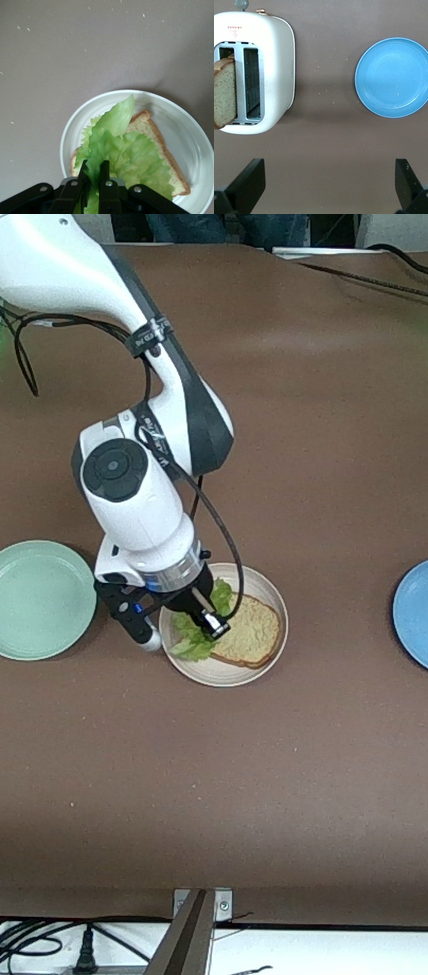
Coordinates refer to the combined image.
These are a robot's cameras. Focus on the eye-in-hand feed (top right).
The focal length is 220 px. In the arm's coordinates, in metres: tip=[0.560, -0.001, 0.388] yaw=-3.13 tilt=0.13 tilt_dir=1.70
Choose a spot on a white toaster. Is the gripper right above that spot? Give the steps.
White toaster: at (271, 72)
Where the gripper would land: (338, 70)
Gap right in the picture: about -0.115 m
Gap up in the picture: about 0.028 m
Picture right, in the arm's axes = (cos(yaw), sin(yaw)) = (cos(-3.13), sin(-3.13)) = (-1.000, -0.012)
Picture up, in the arm's axes = (-sin(yaw), cos(yaw)) = (0.012, -1.000)
Move = gap right * picture right + gap up * picture up = -0.115 * (-1.000, -0.012) + 0.028 * (0.012, -1.000) = (0.115, -0.027) m
Goal = tip + move = (0.560, -0.001) + (0.115, -0.027) = (0.675, -0.028) m
Distance to move = sqrt(0.115^2 + (-0.027)^2) = 0.118 m
Lined up (within 0.02 m)? 0.118 >= 0.02, so no
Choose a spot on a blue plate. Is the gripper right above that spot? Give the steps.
Blue plate: at (396, 77)
Where the gripper would land: (338, 70)
Gap right in the picture: about 0.145 m
Gap up in the picture: about -0.020 m
Picture right, in the arm's axes = (cos(yaw), sin(yaw)) = (cos(-3.13), sin(-3.13)) = (-1.000, -0.012)
Picture up, in the arm's axes = (-sin(yaw), cos(yaw)) = (0.012, -1.000)
Move = gap right * picture right + gap up * picture up = 0.145 * (-1.000, -0.012) + (-0.020) * (0.012, -1.000) = (-0.145, 0.018) m
Goal = tip + move = (0.560, -0.001) + (-0.145, 0.018) = (0.415, 0.017) m
Distance to move = sqrt((-0.145)^2 + 0.018^2) = 0.146 m
Lined up (within 0.02 m)? 0.146 >= 0.02, so no
